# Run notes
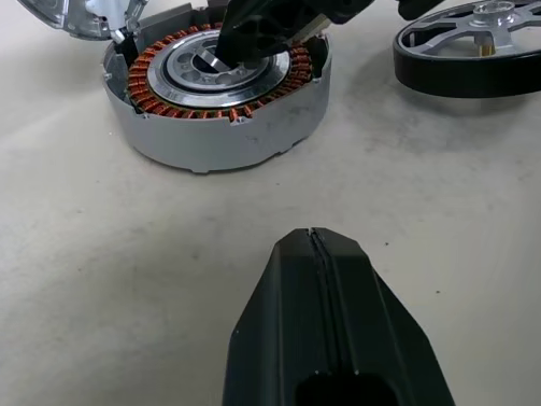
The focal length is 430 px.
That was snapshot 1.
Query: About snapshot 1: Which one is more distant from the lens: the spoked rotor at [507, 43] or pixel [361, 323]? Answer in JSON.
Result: {"answer": "spoked rotor at [507, 43]"}
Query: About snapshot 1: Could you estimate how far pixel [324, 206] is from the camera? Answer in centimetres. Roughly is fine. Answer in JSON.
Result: {"answer_cm": 15}
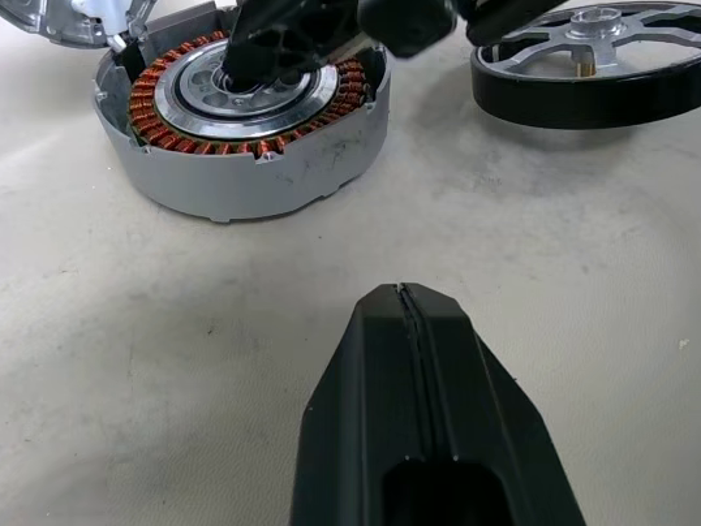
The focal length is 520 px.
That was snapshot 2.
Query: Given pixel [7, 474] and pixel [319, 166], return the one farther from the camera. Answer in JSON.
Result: {"answer": "pixel [319, 166]"}
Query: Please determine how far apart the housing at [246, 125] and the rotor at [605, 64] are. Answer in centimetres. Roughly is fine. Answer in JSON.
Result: {"answer_cm": 11}
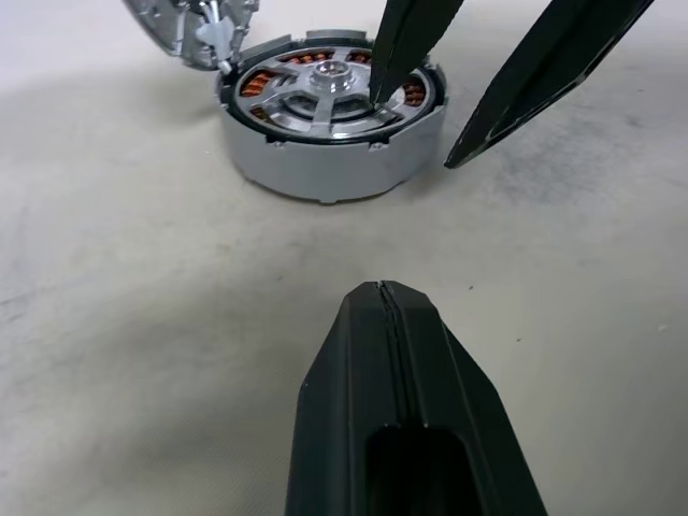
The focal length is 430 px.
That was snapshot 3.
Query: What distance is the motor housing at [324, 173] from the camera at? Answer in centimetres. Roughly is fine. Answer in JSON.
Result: {"answer_cm": 15}
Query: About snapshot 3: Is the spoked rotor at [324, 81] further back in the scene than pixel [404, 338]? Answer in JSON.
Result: {"answer": true}
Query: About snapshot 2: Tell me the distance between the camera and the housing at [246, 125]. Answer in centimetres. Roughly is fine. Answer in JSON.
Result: {"answer_cm": 15}
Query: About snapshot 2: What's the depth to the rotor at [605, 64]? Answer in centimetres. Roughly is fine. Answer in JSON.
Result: {"answer_cm": 15}
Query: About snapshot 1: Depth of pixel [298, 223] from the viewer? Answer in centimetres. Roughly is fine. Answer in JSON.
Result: {"answer_cm": 15}
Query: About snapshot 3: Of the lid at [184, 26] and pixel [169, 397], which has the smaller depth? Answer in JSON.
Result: {"answer": "pixel [169, 397]"}
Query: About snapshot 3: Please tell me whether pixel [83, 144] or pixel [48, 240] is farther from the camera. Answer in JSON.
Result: {"answer": "pixel [83, 144]"}
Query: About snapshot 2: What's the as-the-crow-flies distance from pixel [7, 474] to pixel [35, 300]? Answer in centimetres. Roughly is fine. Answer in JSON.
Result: {"answer_cm": 5}
